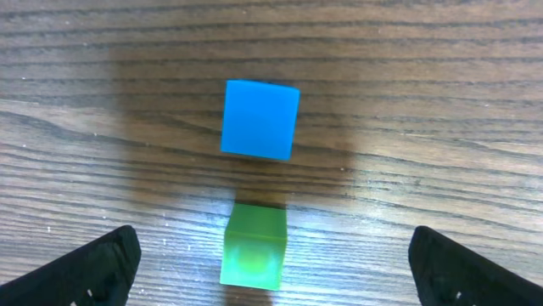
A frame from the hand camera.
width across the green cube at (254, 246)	1.0 inches.
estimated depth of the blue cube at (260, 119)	4.0 inches.
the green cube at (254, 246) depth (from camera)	4.5 inches.
